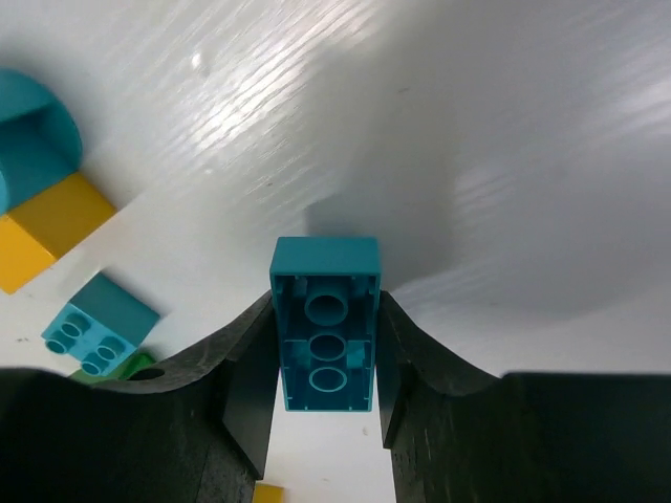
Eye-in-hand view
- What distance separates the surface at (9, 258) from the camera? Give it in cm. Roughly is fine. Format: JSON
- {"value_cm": 13}
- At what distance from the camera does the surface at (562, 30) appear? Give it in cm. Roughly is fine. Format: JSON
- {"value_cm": 10}
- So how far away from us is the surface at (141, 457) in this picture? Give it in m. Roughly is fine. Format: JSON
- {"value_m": 0.05}
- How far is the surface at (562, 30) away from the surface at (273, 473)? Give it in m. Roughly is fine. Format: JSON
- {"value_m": 0.25}
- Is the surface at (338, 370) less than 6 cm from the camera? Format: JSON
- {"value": false}
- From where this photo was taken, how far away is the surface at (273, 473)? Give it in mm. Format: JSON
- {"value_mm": 239}
